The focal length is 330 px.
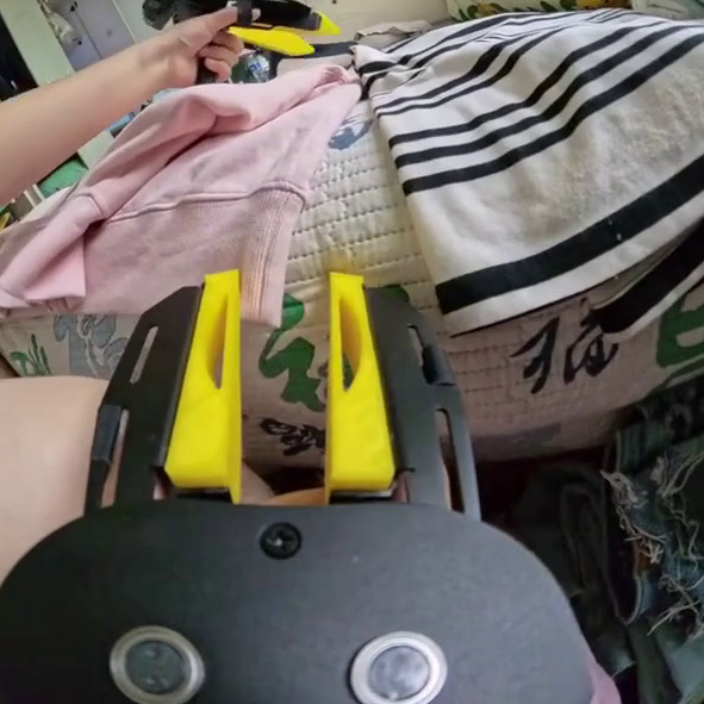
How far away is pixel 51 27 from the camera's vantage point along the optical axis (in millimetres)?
994

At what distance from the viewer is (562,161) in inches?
5.57

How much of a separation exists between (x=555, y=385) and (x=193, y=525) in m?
0.217

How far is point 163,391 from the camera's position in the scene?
0.234ft

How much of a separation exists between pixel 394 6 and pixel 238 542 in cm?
243.2

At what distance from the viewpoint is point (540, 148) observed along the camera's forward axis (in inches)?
5.87

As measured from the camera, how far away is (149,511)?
0.160 ft

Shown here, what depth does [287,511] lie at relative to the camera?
0.178 feet

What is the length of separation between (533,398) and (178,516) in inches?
8.44

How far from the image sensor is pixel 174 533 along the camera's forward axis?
1.87 inches

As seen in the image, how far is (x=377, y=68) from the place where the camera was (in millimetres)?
266

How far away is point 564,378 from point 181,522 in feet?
0.715

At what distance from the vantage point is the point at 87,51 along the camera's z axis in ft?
4.751

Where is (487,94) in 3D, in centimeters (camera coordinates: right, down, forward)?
(10.6, -17.0, 18.1)

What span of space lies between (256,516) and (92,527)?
2.9cm

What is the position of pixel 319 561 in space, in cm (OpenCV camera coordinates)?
(-0.4, 3.4, 4.9)

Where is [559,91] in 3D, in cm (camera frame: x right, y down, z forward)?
(13.7, -14.4, 14.3)
